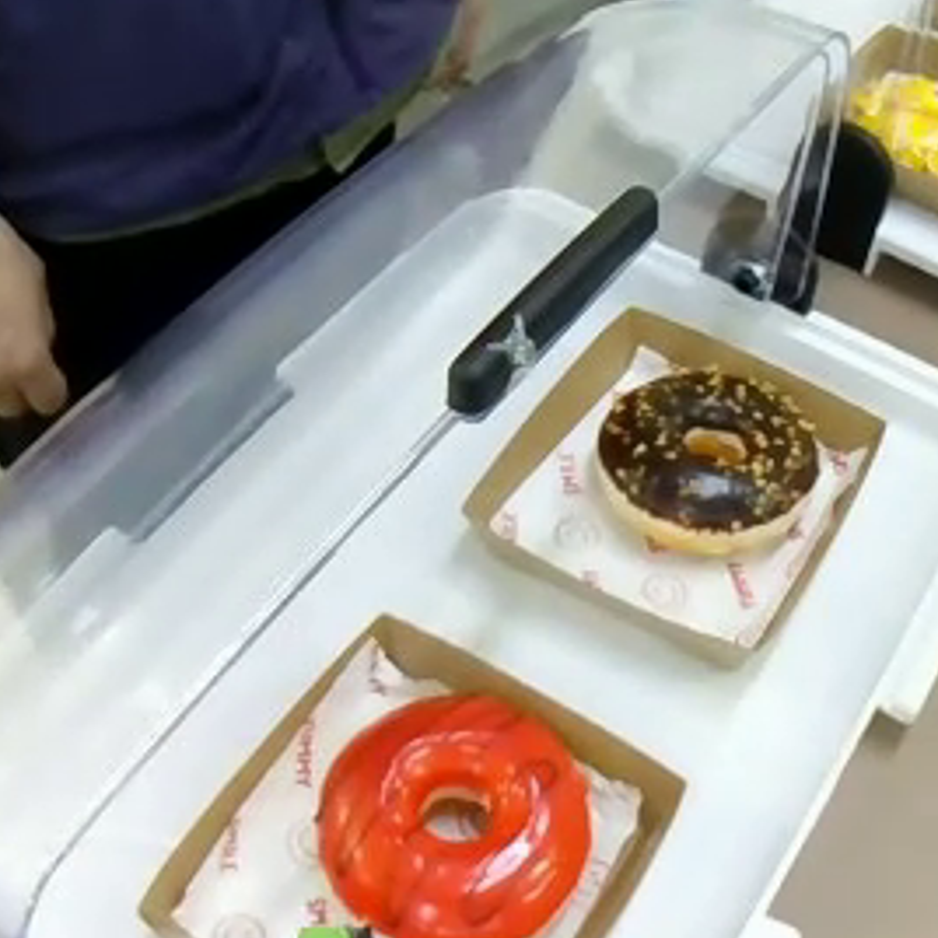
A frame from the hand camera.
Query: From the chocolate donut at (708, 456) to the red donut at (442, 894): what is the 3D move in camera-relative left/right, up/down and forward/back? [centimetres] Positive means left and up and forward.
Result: (9, -15, -13)
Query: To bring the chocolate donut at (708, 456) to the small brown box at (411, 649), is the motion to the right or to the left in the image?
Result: left
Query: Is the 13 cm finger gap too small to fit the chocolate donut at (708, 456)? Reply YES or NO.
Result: NO
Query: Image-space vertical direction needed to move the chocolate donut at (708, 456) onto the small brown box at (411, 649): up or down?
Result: down
